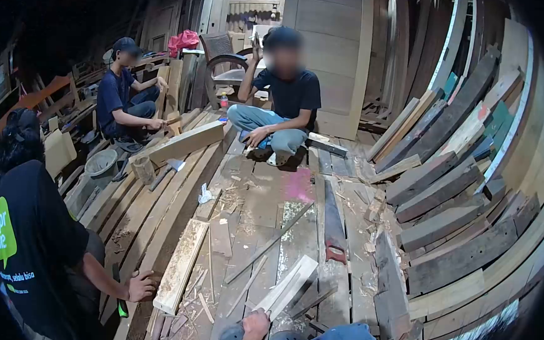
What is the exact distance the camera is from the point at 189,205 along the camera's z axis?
889mm

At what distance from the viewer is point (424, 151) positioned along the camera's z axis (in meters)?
0.947

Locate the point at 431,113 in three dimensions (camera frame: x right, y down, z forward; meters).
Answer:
(1.116, -0.398, 0.941)

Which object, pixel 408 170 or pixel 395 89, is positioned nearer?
pixel 408 170

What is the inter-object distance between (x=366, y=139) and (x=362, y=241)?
113.4cm

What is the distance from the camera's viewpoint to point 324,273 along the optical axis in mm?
723

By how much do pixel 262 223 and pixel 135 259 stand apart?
0.634 metres

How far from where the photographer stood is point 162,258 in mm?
640

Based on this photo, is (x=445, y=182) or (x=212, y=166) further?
(x=212, y=166)

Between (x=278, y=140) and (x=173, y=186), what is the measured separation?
59.7 centimetres

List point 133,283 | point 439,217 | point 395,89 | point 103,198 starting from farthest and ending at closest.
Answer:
1. point 395,89
2. point 103,198
3. point 439,217
4. point 133,283

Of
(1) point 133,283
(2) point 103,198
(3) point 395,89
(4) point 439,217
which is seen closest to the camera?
(1) point 133,283

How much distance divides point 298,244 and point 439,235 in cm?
82.8

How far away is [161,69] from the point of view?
1452 millimetres

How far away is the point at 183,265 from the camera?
2.226 ft

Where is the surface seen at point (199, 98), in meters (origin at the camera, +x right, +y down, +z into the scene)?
(-0.768, -0.759, 1.822)

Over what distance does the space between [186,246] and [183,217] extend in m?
0.146

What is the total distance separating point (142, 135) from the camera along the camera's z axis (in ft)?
5.107

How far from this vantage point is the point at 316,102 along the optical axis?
1.061 m

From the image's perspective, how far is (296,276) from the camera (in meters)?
0.667

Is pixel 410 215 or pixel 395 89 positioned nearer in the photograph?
pixel 410 215

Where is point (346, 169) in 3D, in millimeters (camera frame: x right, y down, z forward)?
(530, -2, 1300)

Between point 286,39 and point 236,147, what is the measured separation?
855mm
